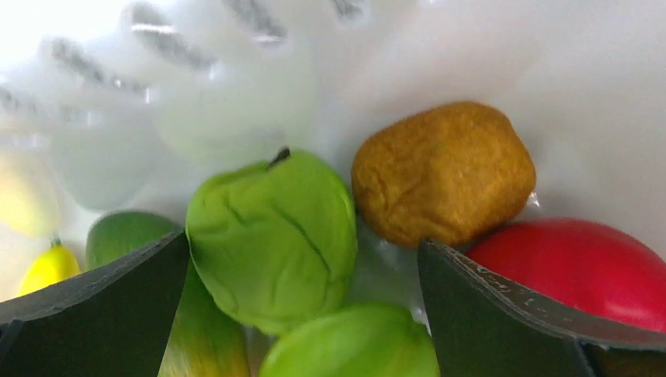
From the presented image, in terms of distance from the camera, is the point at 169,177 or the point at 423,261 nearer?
the point at 423,261

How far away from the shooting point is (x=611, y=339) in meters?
0.062

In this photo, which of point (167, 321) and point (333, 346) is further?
point (333, 346)

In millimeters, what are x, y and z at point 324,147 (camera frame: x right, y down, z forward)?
(-4, -19, 195)

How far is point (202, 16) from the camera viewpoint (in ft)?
0.641

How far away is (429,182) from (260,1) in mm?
118

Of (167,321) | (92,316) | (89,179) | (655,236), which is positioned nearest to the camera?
(92,316)

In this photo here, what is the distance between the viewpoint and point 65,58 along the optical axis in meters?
0.207

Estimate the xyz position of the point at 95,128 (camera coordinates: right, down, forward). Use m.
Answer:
(-0.125, -0.031, 0.209)

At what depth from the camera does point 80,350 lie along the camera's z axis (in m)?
0.080

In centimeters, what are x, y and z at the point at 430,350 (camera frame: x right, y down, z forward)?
(3.7, 6.1, 15.4)

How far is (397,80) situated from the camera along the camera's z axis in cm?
18.7

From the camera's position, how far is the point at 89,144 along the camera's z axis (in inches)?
8.31

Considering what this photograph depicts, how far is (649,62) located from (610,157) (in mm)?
41

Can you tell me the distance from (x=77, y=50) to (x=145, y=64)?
3.9 cm

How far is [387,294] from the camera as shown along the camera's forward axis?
0.634 feet

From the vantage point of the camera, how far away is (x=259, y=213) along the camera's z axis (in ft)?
0.460

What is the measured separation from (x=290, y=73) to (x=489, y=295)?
13.9 cm

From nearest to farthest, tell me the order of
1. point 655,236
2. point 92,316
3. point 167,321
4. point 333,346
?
1. point 92,316
2. point 167,321
3. point 333,346
4. point 655,236

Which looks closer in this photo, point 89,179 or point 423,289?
point 423,289

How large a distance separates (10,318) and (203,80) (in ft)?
0.493

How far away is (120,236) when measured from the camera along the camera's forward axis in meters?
0.158

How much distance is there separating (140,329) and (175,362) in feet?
0.161
